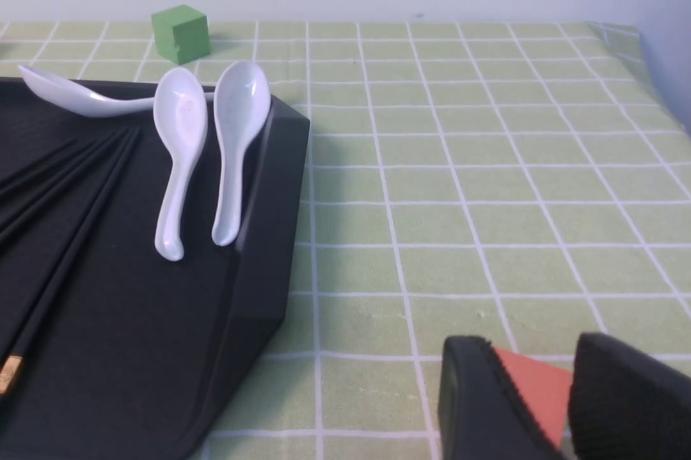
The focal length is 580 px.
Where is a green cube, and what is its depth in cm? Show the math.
Pixel: (182, 33)
Endpoints: (154, 39), (208, 30)
Size in the image = √((208 - 154)² + (39 - 30)²) = 55 px
Physical size ≈ 5.0 cm
Depth = focal length × physical size / size in the image = 580 × 5.0 / 55 = 52.7 cm
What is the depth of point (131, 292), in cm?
32.3
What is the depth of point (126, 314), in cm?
31.1
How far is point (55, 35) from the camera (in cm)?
58.8
